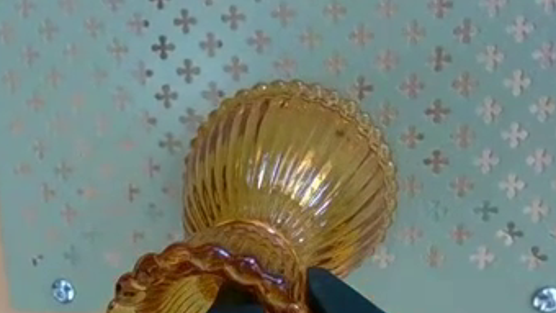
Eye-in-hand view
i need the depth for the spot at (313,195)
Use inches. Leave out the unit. 5.4
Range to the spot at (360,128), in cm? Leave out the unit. 16.1
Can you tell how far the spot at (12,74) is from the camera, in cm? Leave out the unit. 18.4
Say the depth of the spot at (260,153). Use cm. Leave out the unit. 14.2
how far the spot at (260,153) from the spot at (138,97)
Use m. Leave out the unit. 0.061
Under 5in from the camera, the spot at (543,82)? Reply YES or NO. NO
